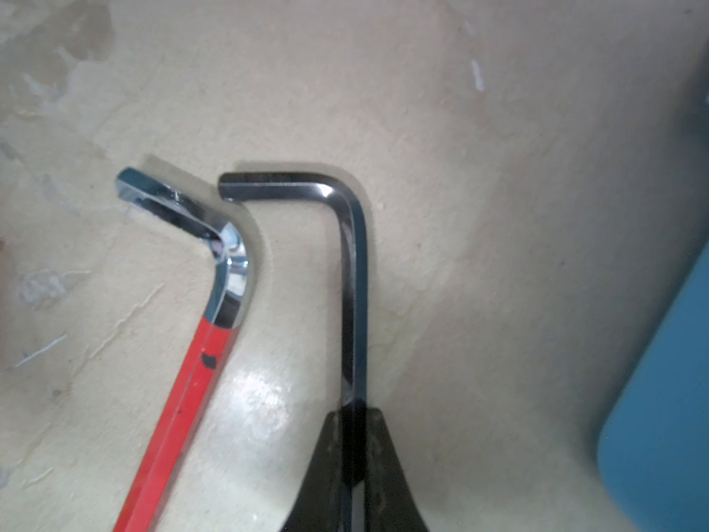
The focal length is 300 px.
i need the depth for point (98,255)
(Unit: cm) No need to be exact. Return JSON. Answer: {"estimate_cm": 10}
What is the depth value of point (477,269) in cm? No need to be exact. Return JSON. Answer: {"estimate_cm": 10}
what depth is point (486,346) at
(Unit: cm) No need to be exact. Return JSON. Answer: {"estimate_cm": 10}
